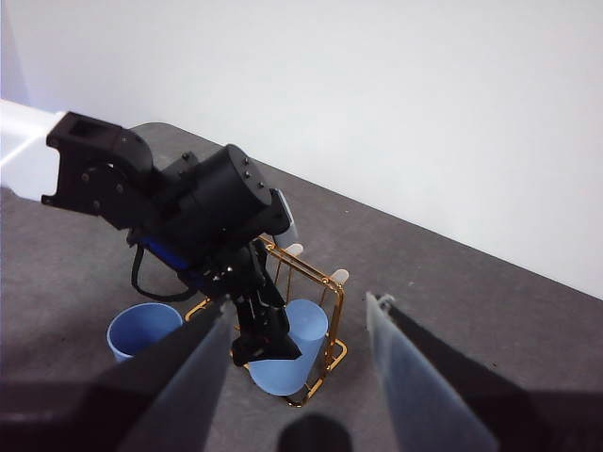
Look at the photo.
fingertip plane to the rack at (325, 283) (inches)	14.1
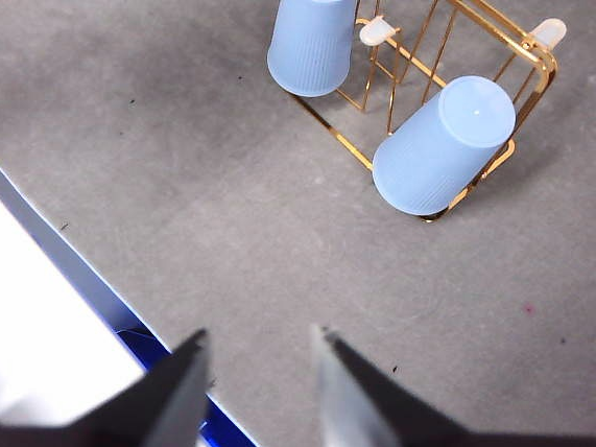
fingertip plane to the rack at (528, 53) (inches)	9.5
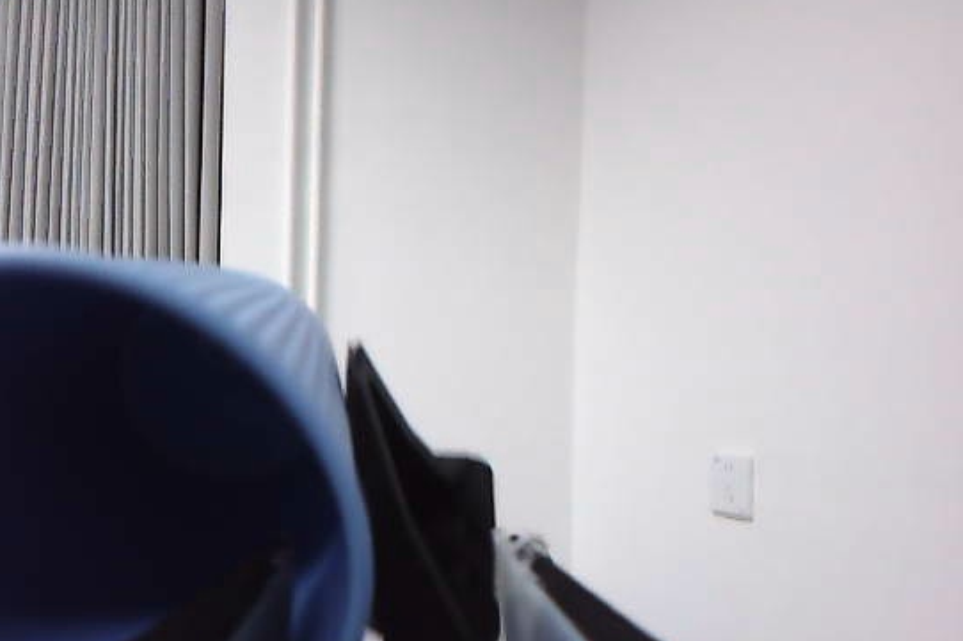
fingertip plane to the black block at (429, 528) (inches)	3.3
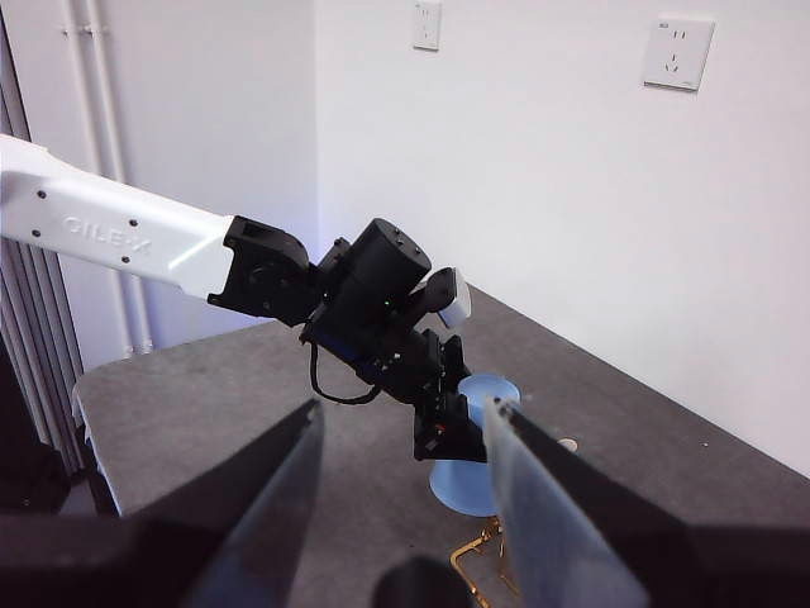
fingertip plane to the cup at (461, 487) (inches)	12.5
